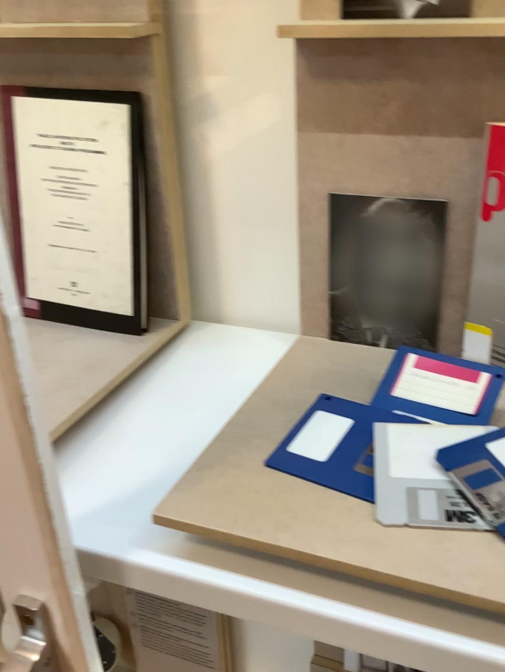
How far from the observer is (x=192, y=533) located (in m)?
0.51

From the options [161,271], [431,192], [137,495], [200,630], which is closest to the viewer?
[137,495]

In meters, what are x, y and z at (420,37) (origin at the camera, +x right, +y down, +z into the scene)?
(0.13, -0.23, 0.57)

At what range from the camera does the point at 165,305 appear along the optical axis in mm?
772

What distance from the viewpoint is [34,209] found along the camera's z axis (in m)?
0.76

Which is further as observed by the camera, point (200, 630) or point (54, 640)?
point (200, 630)

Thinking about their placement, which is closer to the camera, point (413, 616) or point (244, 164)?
point (413, 616)

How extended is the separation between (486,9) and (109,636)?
0.98 m

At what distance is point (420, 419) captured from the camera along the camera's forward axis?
557 mm

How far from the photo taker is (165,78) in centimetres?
70

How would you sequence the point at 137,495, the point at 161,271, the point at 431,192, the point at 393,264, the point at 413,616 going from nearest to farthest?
the point at 413,616 → the point at 137,495 → the point at 431,192 → the point at 393,264 → the point at 161,271

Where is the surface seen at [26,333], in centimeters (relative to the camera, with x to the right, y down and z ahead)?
(-23, 0, 75)

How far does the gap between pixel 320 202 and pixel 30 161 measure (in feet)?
1.00

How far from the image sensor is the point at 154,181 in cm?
72

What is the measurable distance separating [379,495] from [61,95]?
0.48 m

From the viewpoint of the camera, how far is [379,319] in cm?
69

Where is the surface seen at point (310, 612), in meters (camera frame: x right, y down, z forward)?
(0.04, 0.17, 0.46)

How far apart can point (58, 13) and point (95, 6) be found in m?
0.04

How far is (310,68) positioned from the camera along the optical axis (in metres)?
0.64

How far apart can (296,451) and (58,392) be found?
0.22 m

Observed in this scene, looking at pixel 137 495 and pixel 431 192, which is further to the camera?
pixel 431 192

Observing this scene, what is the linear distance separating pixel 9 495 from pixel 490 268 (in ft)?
1.34

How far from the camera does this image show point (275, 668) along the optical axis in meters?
1.09
